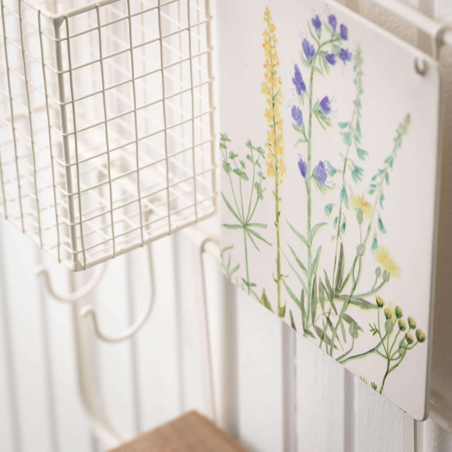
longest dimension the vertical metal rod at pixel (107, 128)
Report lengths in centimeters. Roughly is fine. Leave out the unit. 13
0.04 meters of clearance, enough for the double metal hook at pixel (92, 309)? No
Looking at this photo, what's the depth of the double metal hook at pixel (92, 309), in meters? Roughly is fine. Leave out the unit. 0.72
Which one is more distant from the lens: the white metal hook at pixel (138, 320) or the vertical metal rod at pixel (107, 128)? white metal hook
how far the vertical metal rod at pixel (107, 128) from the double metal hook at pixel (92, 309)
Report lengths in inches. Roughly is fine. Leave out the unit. 6
